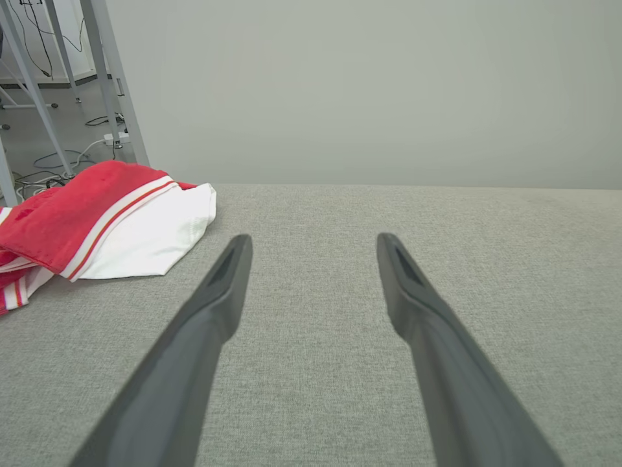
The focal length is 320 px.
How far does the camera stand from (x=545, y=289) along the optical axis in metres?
0.29

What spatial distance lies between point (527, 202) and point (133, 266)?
1.617 feet

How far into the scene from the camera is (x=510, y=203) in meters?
0.43

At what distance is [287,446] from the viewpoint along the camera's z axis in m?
0.19

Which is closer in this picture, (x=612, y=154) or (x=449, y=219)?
(x=449, y=219)

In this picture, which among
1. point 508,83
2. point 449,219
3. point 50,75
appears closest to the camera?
point 449,219

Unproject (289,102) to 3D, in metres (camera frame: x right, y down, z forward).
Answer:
(-0.042, -0.259, 0.613)

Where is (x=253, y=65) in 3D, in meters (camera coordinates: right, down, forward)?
(-0.109, -0.316, 0.575)

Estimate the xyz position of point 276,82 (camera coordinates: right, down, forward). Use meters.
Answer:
(-0.065, -0.289, 0.592)

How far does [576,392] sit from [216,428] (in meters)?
0.24

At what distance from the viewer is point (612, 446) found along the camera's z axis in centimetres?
19.3

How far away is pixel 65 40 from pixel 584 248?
305.2cm

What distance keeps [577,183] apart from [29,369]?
36.71 inches

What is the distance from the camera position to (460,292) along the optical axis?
0.29 m

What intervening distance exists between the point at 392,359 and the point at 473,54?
1.836 feet

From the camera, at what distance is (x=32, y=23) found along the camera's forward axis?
2.04 metres

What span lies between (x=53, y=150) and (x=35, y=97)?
460mm

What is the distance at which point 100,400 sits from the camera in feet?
0.68

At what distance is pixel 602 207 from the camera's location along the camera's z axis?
17.21 inches

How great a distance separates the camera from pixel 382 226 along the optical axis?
1.195ft

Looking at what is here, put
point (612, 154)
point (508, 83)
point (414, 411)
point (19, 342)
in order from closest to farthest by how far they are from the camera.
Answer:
point (414, 411) → point (19, 342) → point (508, 83) → point (612, 154)

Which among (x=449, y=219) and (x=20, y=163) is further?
(x=20, y=163)

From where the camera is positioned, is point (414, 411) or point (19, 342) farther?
point (19, 342)
